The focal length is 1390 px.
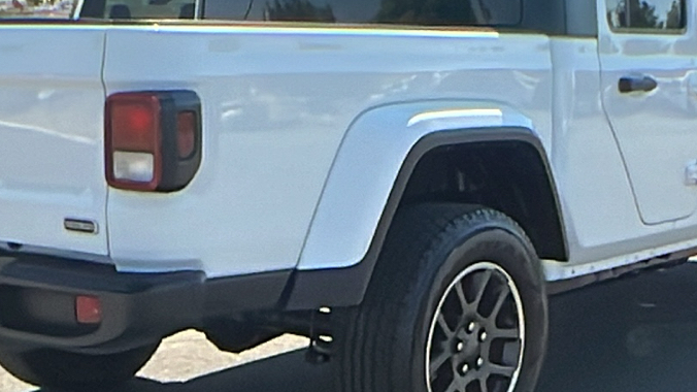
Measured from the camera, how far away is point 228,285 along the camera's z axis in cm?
354

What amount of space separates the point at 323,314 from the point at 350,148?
0.57 m

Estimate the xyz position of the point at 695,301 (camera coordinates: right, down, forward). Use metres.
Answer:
(1.77, 0.54, 7.05)

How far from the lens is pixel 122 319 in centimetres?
332

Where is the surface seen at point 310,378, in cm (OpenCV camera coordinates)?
(-15, 74, 562)

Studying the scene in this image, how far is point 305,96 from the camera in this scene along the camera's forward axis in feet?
12.0

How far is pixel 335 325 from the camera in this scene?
4025 mm

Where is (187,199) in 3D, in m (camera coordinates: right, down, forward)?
(-0.40, 0.01, 3.43)

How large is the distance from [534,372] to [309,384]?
4.22ft

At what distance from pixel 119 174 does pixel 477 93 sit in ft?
4.20

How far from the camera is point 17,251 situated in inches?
145

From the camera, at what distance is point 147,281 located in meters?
3.40

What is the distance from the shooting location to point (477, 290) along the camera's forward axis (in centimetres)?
428

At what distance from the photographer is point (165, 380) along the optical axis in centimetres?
557

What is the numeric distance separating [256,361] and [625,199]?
179 centimetres

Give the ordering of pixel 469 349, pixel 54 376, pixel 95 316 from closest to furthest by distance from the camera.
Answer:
pixel 95 316, pixel 469 349, pixel 54 376

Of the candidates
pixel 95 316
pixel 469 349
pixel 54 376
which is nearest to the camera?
pixel 95 316

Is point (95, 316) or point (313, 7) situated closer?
point (95, 316)

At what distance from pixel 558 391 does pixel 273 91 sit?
2.29m

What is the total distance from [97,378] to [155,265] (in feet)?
6.40

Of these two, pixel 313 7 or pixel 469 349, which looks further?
pixel 313 7

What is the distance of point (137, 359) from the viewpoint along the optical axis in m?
5.36

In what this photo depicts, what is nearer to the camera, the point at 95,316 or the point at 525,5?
the point at 95,316
